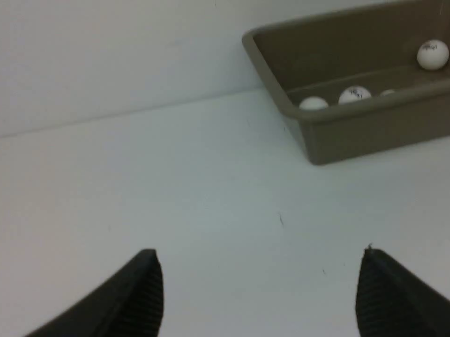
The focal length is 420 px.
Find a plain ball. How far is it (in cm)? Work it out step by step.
Location: (313, 101)
Endpoints: (300, 103), (327, 103)
Span in the image = 327 - 300 = 27 px
Physical span ≈ 3.1 cm
Distance from the camera = focal length × physical span / span in the image = 420 × 3.1 / 27 = 48.2 cm
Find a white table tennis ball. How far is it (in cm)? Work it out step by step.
Location: (434, 52)
Endpoints: (433, 40), (433, 69)
Span in the image = 69 - 40 = 29 px
Physical span ≈ 4.0 cm
Distance from the camera = focal length × physical span / span in the image = 420 × 4.0 / 29 = 57.9 cm
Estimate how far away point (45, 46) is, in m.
0.512
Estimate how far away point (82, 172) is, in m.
0.508
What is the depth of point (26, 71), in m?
0.525
